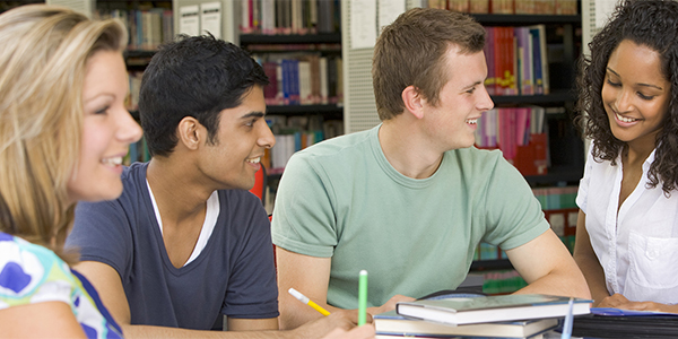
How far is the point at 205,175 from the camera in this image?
50.3 inches

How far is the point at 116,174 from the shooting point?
0.81 m

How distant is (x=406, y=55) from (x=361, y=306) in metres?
0.87

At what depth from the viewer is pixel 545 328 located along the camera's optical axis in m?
0.94

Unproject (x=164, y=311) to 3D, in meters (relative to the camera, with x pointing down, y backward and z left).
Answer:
(0.29, -1.23, 0.35)

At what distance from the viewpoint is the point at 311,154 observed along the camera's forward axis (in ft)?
4.89

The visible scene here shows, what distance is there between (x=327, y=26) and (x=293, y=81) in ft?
1.41

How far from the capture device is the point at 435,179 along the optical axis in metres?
1.50

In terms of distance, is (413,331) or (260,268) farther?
(260,268)

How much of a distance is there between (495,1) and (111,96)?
9.78ft

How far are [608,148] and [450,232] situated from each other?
20.4 inches

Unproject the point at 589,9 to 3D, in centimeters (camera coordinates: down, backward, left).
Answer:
(-67, -254, -105)

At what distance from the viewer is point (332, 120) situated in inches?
165

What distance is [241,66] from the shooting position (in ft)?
4.25

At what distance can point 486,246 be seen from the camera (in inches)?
135

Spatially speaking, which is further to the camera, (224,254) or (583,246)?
(583,246)

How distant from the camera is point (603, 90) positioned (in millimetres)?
1585

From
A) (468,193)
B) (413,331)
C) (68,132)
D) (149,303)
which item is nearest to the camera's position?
(68,132)

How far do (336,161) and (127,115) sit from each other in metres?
0.72

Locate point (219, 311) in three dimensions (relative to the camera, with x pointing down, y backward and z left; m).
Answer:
(0.32, -1.38, 0.27)

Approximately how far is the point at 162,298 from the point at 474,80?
890mm

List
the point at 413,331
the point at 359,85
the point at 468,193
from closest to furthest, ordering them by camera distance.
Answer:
the point at 413,331, the point at 468,193, the point at 359,85

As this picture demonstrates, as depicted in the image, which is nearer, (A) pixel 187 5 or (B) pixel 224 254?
(B) pixel 224 254
